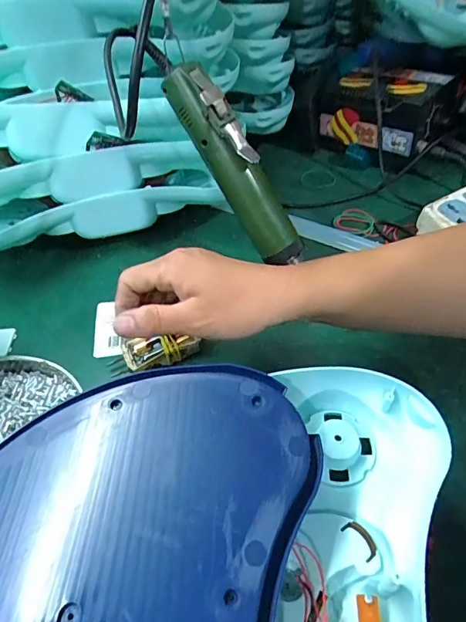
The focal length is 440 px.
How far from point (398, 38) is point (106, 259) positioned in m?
0.412

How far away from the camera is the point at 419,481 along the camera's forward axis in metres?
0.276

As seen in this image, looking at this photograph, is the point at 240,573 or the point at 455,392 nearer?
the point at 240,573

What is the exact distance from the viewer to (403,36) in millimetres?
481

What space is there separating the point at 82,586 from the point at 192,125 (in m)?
0.335

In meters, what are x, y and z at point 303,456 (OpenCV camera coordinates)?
(0.042, 0.086, 0.259)

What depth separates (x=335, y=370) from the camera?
0.312m

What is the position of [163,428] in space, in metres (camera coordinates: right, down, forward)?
(-0.044, 0.074, 0.277)

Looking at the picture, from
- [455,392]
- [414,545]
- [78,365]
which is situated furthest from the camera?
[78,365]

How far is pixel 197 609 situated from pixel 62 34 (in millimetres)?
455

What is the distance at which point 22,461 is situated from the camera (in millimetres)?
264

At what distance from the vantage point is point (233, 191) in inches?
15.52

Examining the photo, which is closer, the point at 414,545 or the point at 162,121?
the point at 414,545

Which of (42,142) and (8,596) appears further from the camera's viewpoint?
(42,142)

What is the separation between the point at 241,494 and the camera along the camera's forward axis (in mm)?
249

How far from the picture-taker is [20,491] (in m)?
0.253

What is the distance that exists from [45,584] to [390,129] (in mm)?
541

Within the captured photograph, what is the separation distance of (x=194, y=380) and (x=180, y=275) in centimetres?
7.2

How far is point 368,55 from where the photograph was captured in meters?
0.532

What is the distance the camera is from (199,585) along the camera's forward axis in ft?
0.723

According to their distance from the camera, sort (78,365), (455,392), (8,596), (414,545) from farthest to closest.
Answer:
1. (78,365)
2. (455,392)
3. (414,545)
4. (8,596)

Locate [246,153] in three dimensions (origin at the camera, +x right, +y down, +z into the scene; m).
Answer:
(0.011, -0.131, 0.364)

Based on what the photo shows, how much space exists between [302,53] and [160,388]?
0.479m
